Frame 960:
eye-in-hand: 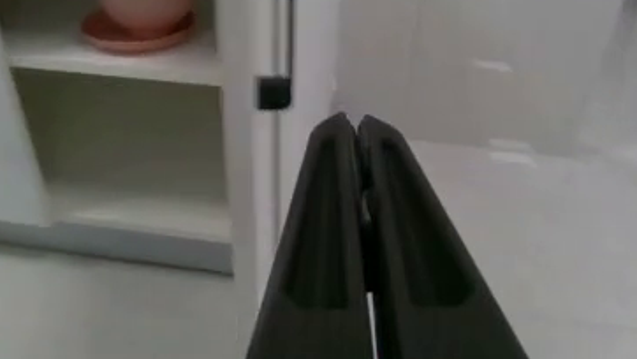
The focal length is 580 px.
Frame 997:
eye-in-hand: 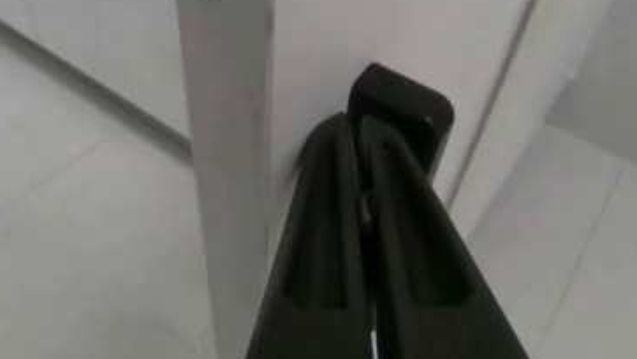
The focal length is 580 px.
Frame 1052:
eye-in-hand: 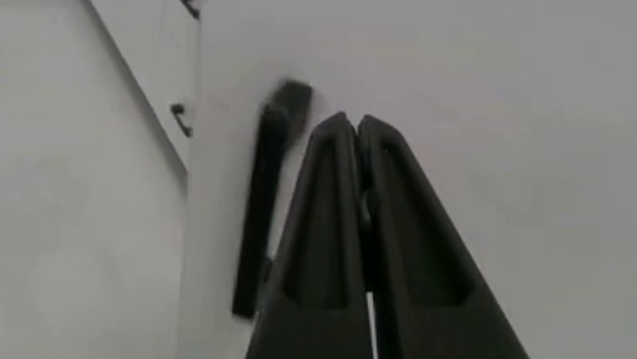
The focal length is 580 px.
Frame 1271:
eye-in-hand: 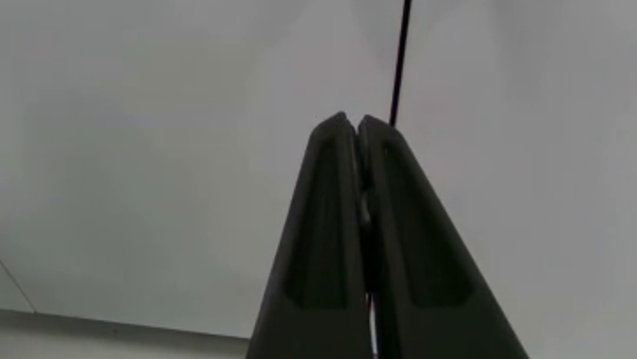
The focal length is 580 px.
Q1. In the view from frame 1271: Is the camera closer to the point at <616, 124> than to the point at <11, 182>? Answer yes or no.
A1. yes

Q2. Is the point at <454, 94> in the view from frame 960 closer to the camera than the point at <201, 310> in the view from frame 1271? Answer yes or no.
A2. no

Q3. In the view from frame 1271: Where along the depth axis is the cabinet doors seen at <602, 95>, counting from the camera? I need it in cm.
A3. 33.5 cm

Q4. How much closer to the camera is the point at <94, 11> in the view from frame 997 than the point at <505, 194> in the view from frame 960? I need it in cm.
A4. 31.5 cm

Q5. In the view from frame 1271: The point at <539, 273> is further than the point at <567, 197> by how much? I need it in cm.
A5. 7.8 cm

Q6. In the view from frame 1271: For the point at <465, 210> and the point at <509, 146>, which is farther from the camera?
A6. the point at <465, 210>

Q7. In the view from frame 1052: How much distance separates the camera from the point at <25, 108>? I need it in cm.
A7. 127.0 cm

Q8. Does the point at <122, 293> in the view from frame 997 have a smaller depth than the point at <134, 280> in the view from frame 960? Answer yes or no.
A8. yes

